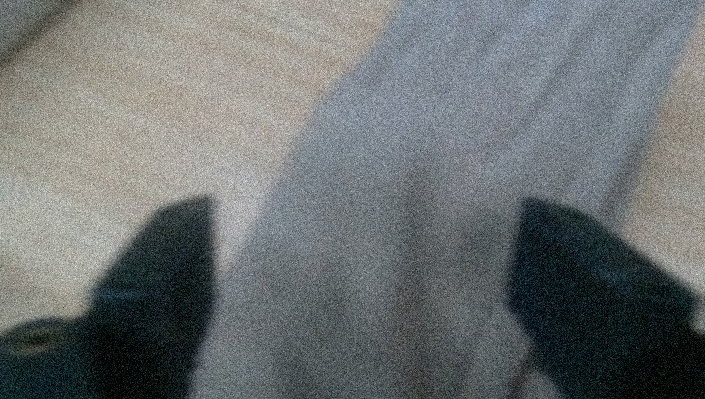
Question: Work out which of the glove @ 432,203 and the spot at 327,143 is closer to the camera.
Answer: The glove @ 432,203

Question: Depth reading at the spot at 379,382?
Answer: 4.6 inches

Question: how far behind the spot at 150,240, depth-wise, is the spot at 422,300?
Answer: 1.9 inches

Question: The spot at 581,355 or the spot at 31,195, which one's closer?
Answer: The spot at 581,355

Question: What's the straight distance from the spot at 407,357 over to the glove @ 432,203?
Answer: 1.6 inches

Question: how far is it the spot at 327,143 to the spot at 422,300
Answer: 2.4 inches

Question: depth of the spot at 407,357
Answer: 4.7 inches

